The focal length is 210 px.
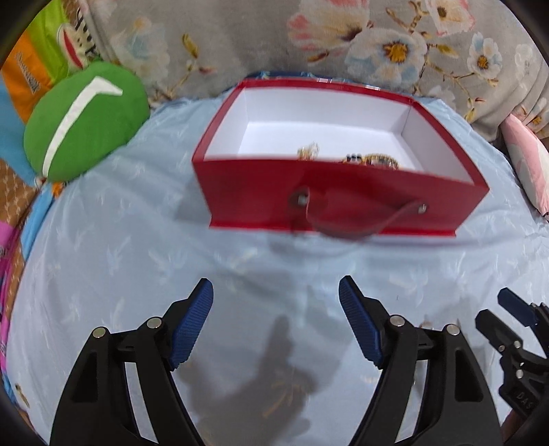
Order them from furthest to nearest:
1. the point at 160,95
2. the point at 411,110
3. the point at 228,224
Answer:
1. the point at 160,95
2. the point at 411,110
3. the point at 228,224

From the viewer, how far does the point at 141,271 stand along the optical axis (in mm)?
196

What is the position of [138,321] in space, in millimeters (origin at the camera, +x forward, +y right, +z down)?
(162, -136, 99)

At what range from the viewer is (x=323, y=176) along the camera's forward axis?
0.165 meters

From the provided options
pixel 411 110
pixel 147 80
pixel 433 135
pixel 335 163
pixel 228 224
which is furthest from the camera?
pixel 147 80

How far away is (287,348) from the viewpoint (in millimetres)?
154

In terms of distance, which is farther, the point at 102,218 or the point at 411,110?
the point at 411,110

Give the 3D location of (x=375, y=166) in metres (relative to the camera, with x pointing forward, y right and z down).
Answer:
(0.152, 0.081, -0.045)

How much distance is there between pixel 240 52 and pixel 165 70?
0.192m

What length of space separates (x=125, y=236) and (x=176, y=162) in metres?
0.145

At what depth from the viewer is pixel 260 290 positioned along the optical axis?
0.610 feet

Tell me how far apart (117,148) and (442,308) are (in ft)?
2.143

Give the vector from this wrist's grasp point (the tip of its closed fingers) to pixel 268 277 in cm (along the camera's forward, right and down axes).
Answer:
(6.3, -0.5, 1.6)

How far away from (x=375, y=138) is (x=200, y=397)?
45.1 cm

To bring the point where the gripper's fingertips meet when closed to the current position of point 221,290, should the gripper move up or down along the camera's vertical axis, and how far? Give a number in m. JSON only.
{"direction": "down", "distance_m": 0.029}

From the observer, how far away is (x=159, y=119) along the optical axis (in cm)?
40.8

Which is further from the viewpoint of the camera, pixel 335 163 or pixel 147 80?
pixel 147 80

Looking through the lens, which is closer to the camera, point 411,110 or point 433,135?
point 433,135

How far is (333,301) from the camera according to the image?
177mm

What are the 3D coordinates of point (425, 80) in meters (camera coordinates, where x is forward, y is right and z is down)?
(0.366, 0.415, -0.390)

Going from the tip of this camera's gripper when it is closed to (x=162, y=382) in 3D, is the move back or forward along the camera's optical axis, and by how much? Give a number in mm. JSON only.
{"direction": "back", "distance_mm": 88}

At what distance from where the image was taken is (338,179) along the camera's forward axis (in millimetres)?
167

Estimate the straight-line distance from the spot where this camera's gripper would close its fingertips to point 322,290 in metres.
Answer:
0.075

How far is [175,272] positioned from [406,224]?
25.8cm

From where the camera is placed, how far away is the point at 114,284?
0.603 feet

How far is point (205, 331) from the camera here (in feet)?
0.533
